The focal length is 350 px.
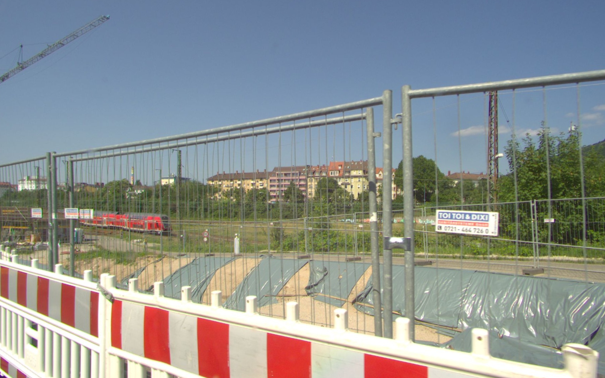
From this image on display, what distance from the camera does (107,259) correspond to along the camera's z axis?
90.1 ft

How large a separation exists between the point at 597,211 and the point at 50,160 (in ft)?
56.8

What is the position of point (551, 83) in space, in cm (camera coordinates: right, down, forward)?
(94, -38, 132)

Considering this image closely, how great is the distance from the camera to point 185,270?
21857 mm

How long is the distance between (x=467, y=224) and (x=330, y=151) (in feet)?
2.39

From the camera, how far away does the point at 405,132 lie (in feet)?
5.26

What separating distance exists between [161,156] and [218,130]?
63cm

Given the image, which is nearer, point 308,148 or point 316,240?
point 308,148

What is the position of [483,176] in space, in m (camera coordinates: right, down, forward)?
(0.63, -0.04, 1.22)

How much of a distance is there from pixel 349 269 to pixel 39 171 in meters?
11.2

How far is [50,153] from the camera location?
11.4 feet

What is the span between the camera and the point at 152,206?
8.39ft

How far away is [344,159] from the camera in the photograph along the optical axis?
167 centimetres

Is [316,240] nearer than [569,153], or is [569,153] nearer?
[569,153]

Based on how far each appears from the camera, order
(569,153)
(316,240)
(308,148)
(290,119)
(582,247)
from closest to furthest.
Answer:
(290,119) < (308,148) < (582,247) < (569,153) < (316,240)

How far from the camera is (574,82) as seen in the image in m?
1.15

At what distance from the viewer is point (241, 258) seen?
20.3 meters

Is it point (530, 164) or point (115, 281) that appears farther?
point (115, 281)

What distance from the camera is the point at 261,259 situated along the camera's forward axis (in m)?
18.6

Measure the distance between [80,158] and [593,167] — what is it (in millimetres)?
16106

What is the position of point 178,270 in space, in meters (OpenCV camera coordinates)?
(-7.98, 5.04, 22.36)

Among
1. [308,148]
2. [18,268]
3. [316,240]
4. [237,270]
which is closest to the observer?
[308,148]

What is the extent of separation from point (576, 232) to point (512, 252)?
93.2 inches
